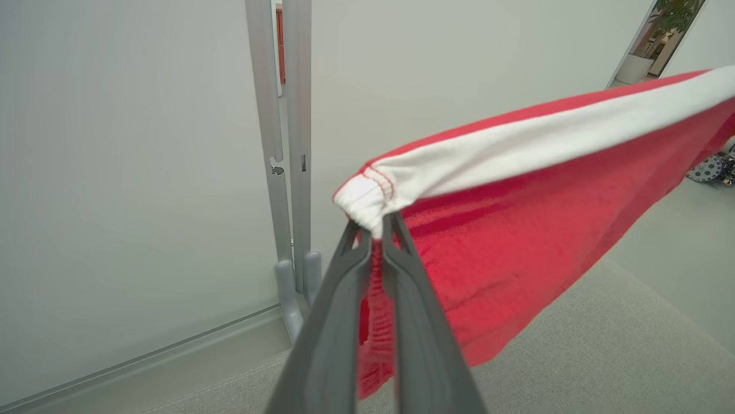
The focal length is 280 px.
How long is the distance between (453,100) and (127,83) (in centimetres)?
52.4

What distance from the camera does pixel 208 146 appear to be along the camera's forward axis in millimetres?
416

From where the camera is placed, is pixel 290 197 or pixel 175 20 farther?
pixel 290 197

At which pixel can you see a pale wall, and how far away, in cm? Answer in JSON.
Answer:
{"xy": [114, 172], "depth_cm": 37.8}

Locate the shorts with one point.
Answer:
(516, 196)

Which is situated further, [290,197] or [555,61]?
[555,61]

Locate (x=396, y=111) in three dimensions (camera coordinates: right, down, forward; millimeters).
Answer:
(56, -161, 523)

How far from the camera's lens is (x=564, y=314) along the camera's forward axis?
47.7 centimetres

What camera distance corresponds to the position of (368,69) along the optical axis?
452mm

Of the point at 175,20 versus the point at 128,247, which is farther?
the point at 128,247

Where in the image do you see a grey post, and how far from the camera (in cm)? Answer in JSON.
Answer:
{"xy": [300, 130], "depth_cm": 46.7}

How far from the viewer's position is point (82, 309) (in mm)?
478

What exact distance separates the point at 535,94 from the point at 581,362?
0.57 metres

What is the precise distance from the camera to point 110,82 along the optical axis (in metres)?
0.32

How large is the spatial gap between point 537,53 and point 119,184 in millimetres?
804

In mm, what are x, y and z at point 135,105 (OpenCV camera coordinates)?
(-294, -117, 346)

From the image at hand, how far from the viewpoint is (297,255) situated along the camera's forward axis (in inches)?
25.53

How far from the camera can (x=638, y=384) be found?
0.39m

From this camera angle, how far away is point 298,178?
20.52 inches

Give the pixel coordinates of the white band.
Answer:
(545, 133)

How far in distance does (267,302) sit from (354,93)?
0.54 meters
